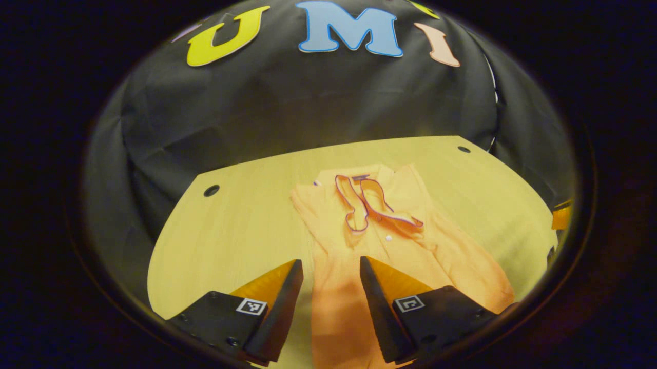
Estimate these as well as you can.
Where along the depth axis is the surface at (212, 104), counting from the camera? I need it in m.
Approx. 0.356m
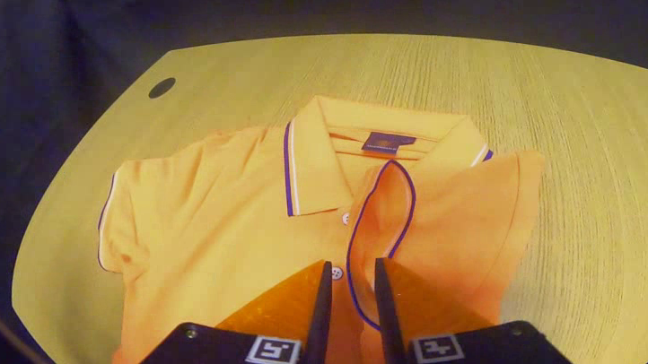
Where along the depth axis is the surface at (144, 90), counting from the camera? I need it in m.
Approx. 0.408m
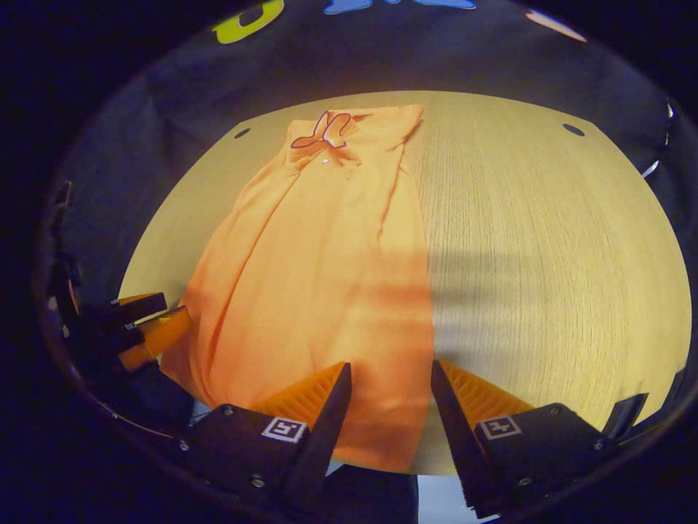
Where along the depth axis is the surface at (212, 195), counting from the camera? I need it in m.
Approx. 0.356m
